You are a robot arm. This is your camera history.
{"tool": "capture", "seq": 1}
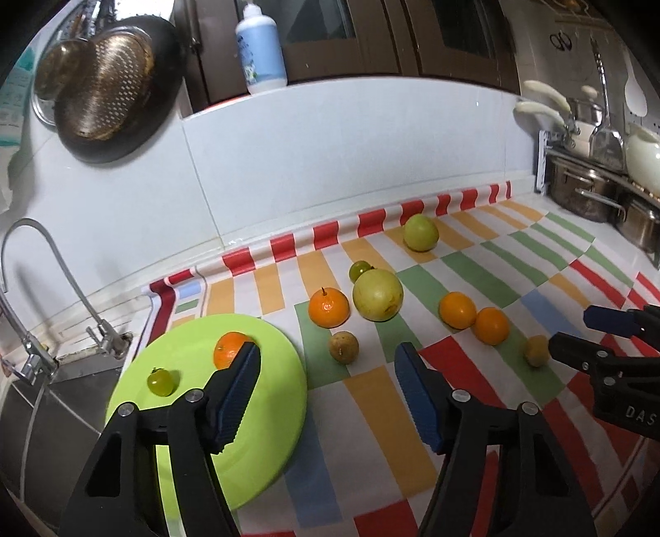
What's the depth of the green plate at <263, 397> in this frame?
7.3 inches
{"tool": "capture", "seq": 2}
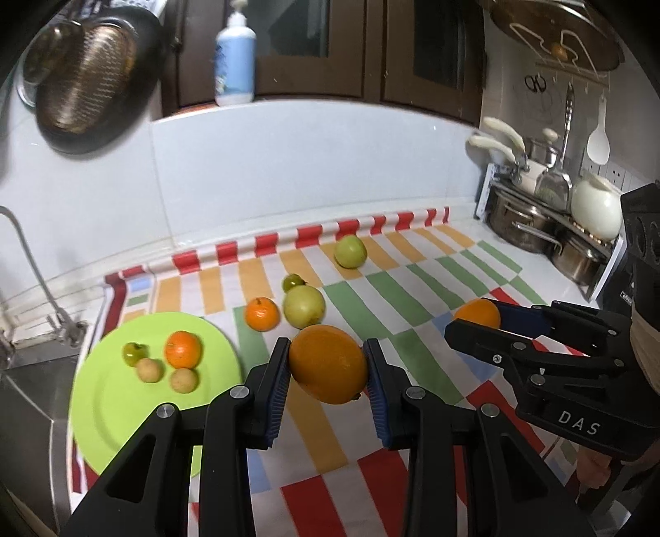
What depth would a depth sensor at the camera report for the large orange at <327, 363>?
3.9 inches
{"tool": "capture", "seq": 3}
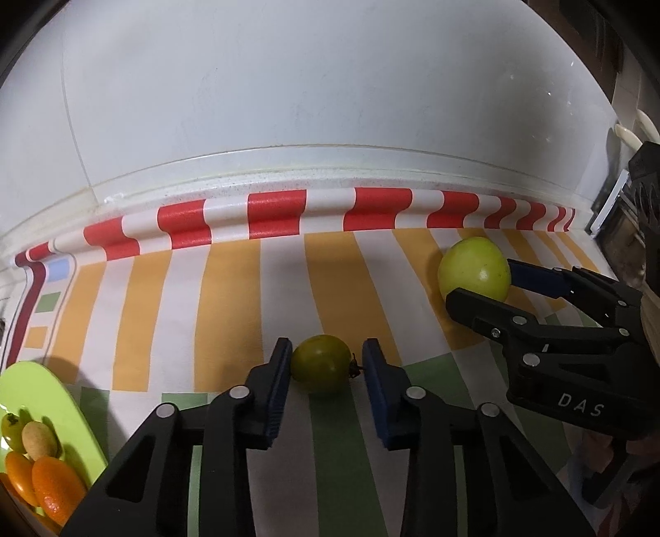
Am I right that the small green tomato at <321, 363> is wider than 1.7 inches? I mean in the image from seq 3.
no
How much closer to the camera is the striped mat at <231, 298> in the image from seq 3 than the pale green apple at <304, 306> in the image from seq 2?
5.0 inches
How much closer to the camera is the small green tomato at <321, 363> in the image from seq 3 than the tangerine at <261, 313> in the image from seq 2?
6.7 inches
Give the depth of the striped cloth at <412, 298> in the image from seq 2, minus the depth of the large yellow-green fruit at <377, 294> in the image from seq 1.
4.7 inches
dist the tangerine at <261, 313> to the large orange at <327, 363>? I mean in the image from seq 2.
7.5 inches
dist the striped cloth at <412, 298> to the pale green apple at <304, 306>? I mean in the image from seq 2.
6.3 inches
